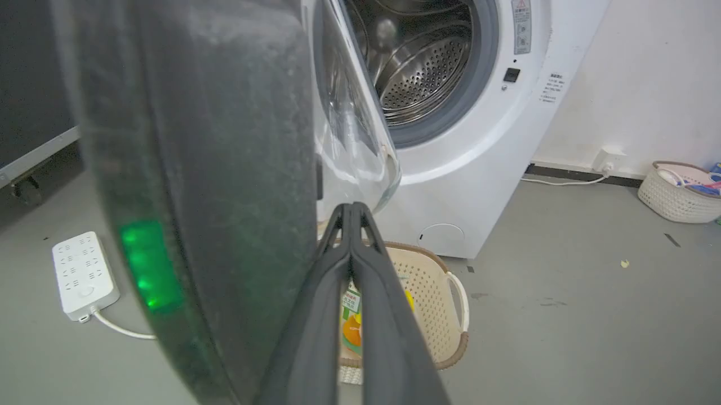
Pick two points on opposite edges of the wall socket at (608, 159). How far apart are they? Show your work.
Real size ≈ 11.2 cm
Edge pixels: (602, 171), (616, 147)
Apparent size = √((616 − 602)² + (171 − 147)²) = 28 px
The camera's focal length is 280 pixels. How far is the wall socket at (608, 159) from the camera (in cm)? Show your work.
Depth = focal length × real size / apparent size = 280 × 11.2 / 28 = 112.0 cm
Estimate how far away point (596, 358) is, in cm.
57.3
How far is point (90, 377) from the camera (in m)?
0.464
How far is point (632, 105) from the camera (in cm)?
97.1
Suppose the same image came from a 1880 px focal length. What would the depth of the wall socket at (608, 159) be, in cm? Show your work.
Depth = focal length × real size / apparent size = 1880 × 11.2 / 28 = 752.0 cm
